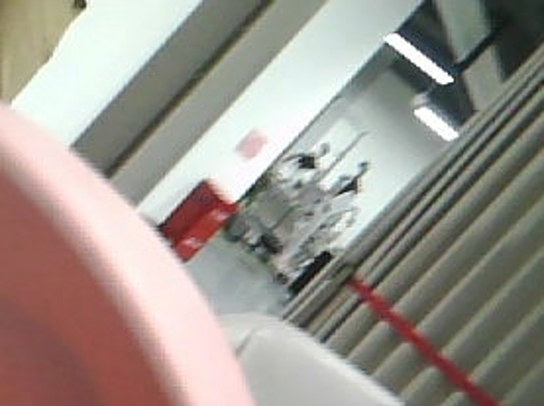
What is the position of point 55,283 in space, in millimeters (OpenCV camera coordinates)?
(-30, 11, 134)

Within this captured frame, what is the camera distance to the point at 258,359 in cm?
98.8

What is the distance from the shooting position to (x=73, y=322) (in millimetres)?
136

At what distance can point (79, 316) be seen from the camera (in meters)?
0.14

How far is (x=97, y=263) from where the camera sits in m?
0.08

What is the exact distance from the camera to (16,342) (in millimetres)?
145

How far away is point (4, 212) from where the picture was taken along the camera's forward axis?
0.13 metres

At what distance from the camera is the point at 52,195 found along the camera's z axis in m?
0.09

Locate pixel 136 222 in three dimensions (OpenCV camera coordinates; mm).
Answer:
(-15, 2, 105)

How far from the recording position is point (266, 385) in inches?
38.62

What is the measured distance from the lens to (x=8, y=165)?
0.09 metres

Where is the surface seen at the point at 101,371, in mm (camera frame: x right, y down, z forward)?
(-25, 24, 139)
